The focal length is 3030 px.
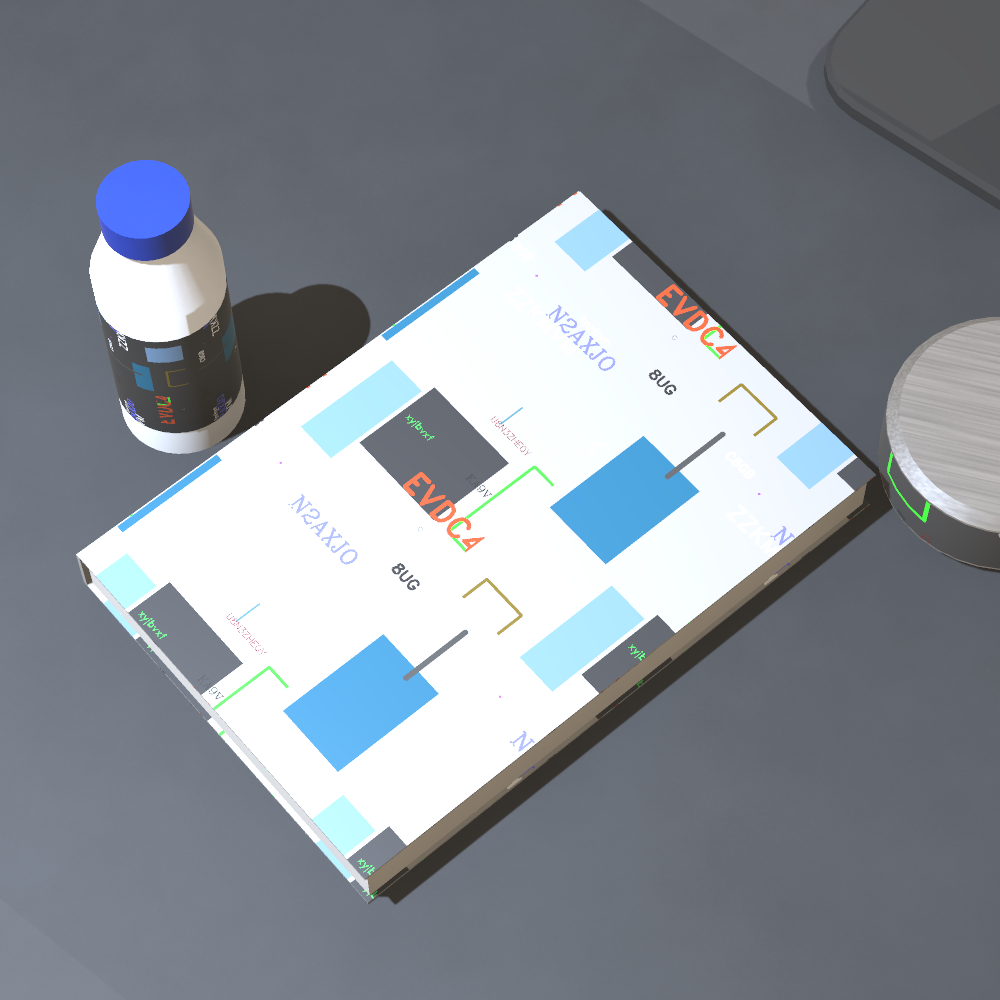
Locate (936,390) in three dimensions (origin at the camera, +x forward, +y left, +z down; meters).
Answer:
(1.033, -0.149, -0.037)

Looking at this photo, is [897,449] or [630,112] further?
[630,112]

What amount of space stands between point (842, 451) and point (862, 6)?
0.657ft

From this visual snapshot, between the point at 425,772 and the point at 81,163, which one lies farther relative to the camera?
the point at 81,163

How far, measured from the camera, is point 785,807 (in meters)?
1.00

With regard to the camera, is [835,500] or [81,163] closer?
[835,500]

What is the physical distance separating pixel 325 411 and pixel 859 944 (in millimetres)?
257

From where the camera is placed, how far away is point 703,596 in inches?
39.81

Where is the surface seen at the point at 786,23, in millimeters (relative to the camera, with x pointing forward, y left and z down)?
(1150, -109, -181)

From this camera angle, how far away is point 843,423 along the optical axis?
1.07m

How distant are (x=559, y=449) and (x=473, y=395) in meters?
0.04

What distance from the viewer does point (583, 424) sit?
1043 mm

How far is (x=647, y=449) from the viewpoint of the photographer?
103.8 cm

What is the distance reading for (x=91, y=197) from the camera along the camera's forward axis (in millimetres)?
1115

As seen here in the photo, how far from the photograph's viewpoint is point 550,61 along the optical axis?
3.748 feet

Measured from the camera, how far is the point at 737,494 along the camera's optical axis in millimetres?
1029

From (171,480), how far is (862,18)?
316mm
